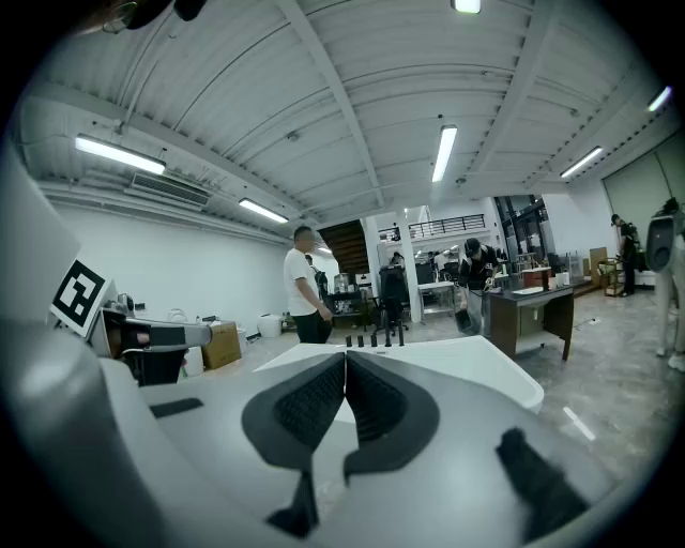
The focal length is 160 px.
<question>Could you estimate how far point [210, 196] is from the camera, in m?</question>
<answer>2.35 m</answer>
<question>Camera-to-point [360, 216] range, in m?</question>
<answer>3.93 m</answer>
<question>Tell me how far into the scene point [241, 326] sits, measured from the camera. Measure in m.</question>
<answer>3.33 m</answer>
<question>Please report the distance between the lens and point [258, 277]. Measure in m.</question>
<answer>4.06 m</answer>
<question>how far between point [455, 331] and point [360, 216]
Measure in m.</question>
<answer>3.25 m</answer>
